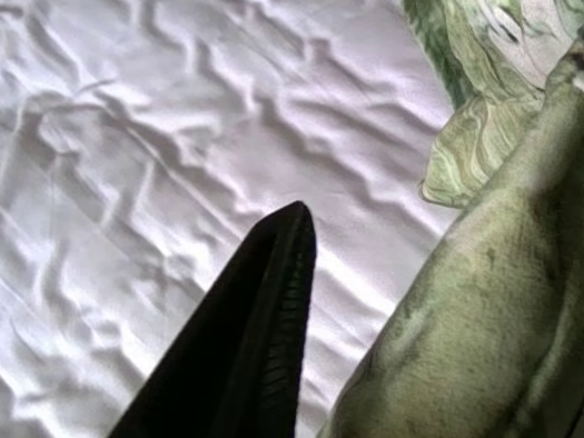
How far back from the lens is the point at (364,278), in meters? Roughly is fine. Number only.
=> 0.46
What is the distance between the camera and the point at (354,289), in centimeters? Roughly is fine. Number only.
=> 46
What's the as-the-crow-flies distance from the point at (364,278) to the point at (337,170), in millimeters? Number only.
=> 83
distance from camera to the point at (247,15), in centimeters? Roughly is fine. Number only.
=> 59
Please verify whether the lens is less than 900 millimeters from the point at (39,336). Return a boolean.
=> true
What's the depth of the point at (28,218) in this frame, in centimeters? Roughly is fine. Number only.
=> 56
